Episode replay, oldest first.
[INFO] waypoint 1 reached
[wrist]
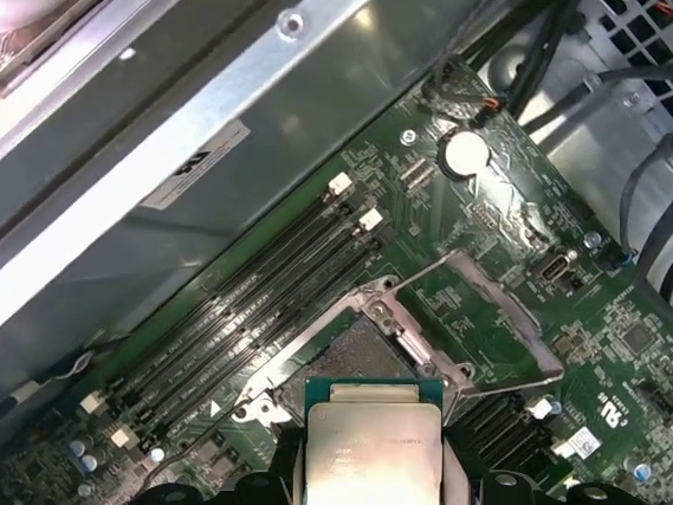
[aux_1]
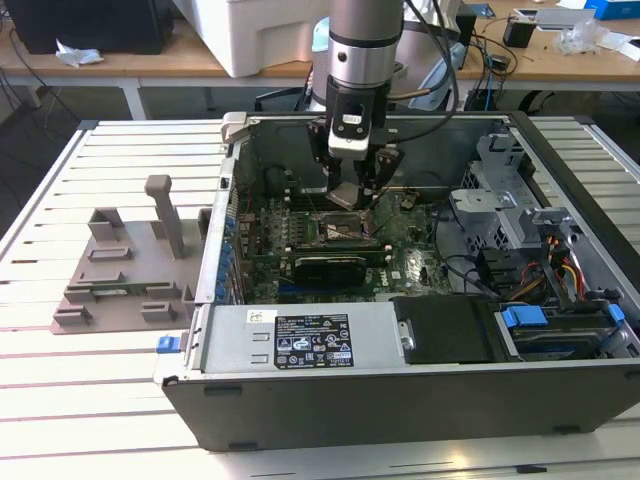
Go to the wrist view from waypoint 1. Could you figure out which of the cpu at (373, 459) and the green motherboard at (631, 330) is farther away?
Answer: The green motherboard
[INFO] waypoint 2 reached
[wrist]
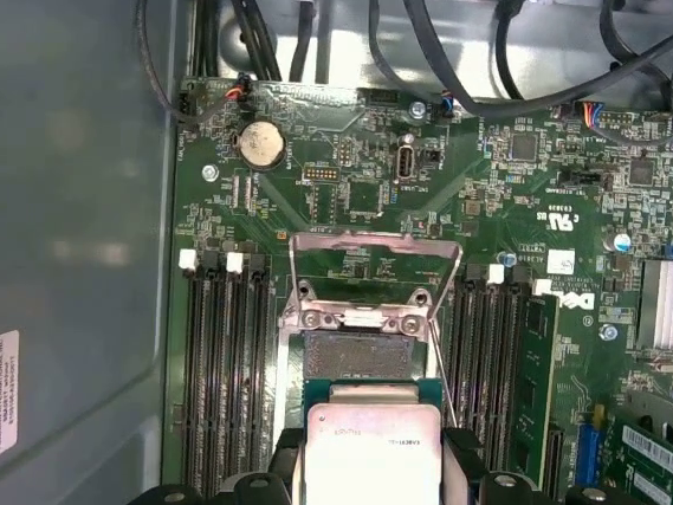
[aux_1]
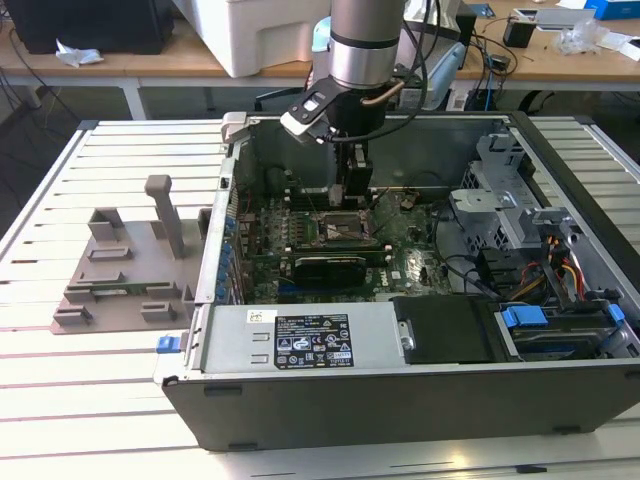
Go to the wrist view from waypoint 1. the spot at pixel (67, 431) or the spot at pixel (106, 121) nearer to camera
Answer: The spot at pixel (106, 121)
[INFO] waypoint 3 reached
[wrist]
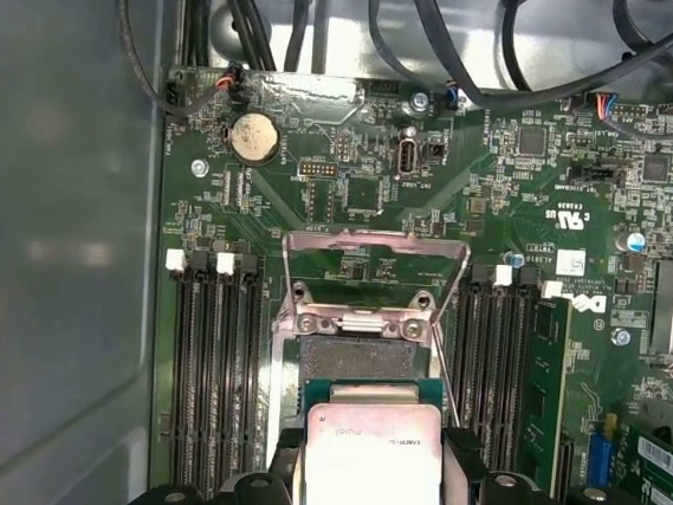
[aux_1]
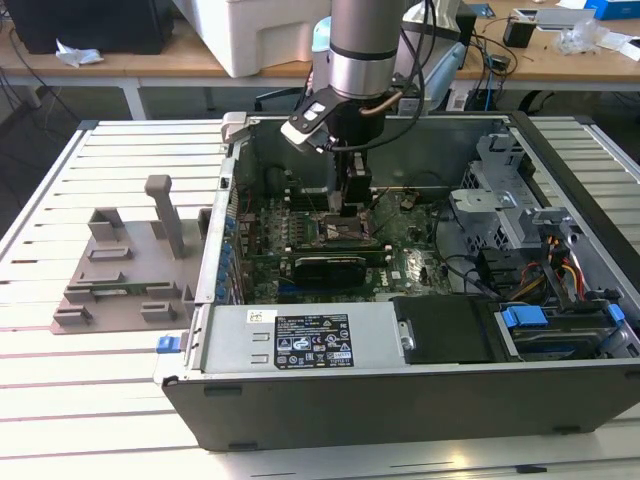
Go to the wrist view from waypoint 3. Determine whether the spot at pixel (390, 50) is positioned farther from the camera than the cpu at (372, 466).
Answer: Yes
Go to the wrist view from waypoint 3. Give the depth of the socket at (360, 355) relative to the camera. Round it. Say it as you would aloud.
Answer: Twenty-one centimetres
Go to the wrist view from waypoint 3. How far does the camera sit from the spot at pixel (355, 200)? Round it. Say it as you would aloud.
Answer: Twenty-one centimetres
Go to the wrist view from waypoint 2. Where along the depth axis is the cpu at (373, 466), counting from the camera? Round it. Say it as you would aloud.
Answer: Fifteen centimetres
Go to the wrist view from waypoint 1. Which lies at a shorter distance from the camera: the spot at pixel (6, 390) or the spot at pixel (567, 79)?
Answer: The spot at pixel (6, 390)
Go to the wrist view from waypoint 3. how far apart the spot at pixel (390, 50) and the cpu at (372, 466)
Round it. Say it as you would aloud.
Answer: Eighteen centimetres
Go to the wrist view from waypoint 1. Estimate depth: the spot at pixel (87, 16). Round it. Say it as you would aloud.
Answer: Twenty-four centimetres
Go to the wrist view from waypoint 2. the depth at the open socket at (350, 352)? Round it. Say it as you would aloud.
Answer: Twenty-two centimetres
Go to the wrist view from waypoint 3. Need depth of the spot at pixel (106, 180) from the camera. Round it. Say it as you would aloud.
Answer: Sixteen centimetres
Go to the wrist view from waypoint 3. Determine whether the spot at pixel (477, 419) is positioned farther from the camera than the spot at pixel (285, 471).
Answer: Yes
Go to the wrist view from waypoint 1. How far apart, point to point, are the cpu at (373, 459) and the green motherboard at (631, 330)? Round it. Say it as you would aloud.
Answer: Sixteen centimetres
